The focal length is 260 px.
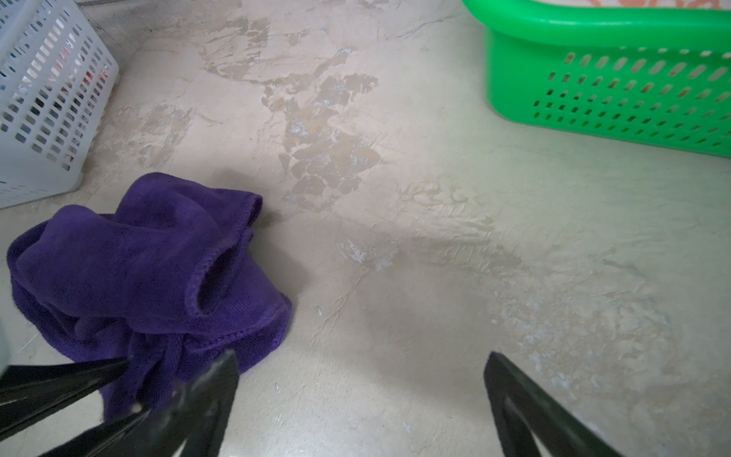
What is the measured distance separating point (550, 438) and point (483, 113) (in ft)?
0.694

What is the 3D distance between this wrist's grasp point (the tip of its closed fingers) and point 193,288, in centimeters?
8.9

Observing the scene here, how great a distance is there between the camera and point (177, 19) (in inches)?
15.14

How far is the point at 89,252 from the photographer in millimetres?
147

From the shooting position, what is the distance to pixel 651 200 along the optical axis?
16.6cm

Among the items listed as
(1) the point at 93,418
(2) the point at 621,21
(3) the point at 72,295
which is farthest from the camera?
(1) the point at 93,418

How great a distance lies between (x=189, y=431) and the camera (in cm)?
7.0

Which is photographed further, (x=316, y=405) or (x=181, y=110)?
(x=181, y=110)

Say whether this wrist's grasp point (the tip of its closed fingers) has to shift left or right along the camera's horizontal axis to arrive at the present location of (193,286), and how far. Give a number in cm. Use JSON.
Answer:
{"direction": "left", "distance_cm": 8.1}

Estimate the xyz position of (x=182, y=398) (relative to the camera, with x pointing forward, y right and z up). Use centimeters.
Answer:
(7.1, -4.9, -4.5)

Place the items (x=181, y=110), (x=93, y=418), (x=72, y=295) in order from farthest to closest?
(x=181, y=110), (x=93, y=418), (x=72, y=295)

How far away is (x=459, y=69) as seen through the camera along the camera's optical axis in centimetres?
23.7

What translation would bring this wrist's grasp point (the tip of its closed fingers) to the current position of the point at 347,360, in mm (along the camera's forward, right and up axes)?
(77, -9, -34)

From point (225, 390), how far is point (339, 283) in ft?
0.353

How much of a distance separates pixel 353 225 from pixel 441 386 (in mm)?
117

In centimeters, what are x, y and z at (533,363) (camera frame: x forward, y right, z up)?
(15.0, 10.1, -7.6)

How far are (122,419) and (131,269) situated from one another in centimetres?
6.9

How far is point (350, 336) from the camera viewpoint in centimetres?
17.6

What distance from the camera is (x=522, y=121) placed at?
7.76 inches

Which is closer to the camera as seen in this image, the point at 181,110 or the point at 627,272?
the point at 627,272

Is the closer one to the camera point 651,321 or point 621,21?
point 621,21

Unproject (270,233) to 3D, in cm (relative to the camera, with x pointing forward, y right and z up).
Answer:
(21.8, -7.7, -0.7)

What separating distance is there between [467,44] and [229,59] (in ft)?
0.912

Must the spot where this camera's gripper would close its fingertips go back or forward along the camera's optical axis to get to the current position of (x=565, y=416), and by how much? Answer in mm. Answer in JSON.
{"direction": "back", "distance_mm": 29}

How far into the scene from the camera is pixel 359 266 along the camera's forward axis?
19.2 centimetres

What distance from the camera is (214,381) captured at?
8.1 centimetres

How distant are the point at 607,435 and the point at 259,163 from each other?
29.8 cm
